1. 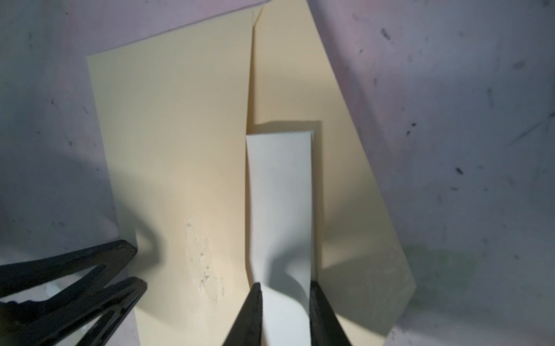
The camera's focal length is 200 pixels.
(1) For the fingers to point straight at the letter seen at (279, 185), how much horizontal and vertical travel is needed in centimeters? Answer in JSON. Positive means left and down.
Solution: {"left_cm": 0.0, "down_cm": -4.4}
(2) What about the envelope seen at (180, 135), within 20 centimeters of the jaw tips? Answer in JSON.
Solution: {"answer": true}
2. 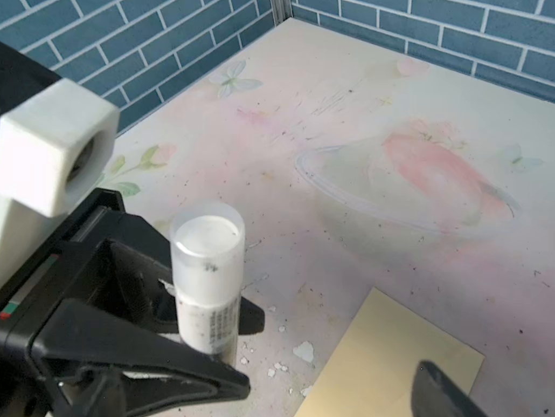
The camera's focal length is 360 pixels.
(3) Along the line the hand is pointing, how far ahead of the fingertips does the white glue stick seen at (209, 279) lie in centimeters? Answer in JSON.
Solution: {"answer_cm": 3.1}
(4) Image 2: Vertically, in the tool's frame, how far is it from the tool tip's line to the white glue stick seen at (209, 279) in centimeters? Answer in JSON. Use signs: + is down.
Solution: {"down_cm": -0.5}
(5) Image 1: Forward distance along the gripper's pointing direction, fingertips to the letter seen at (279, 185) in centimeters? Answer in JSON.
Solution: {"answer_cm": 2.0}
